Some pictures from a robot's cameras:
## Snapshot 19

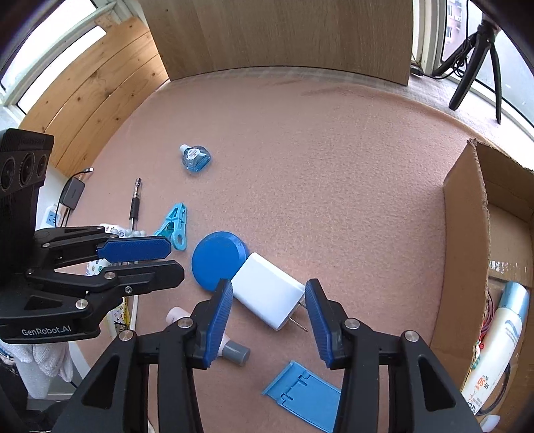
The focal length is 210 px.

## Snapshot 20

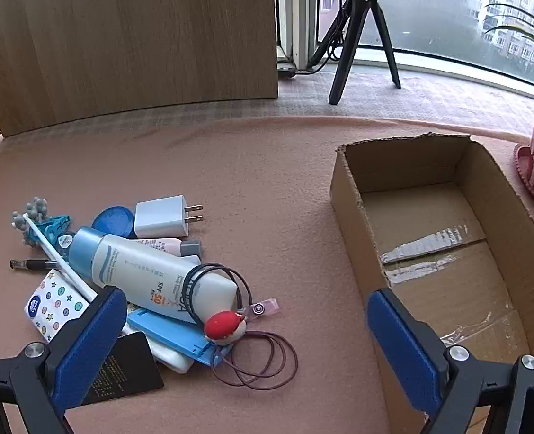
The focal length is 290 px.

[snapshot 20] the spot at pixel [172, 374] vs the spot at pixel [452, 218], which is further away the spot at pixel [452, 218]
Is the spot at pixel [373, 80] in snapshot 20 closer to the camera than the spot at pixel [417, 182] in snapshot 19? no
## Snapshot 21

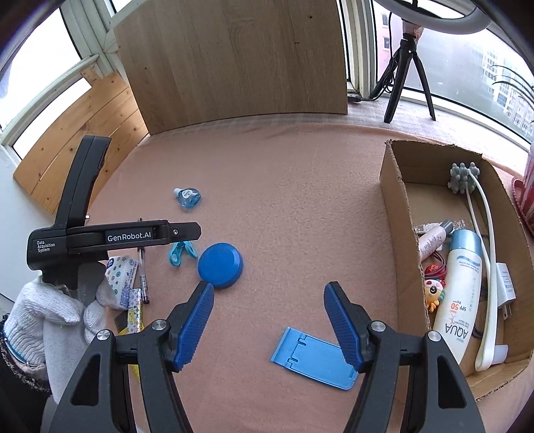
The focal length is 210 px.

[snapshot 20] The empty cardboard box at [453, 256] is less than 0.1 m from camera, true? no
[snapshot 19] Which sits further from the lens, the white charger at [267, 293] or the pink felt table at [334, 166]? the pink felt table
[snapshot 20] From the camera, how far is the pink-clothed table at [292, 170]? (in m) 0.30 m
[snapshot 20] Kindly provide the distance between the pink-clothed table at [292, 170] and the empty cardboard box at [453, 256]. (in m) 0.19 m
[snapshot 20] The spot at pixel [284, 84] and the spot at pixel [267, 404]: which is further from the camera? the spot at pixel [284, 84]
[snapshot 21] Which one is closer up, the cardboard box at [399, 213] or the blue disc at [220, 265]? the cardboard box
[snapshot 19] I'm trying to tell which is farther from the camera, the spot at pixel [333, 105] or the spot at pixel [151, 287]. the spot at pixel [333, 105]
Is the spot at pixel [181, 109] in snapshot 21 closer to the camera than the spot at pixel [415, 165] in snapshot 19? no
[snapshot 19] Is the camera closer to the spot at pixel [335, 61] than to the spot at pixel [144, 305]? no
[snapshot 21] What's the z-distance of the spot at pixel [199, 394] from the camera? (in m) 0.15 m
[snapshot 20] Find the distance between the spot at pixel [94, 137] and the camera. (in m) 0.36 m
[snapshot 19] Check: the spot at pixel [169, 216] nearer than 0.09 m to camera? no
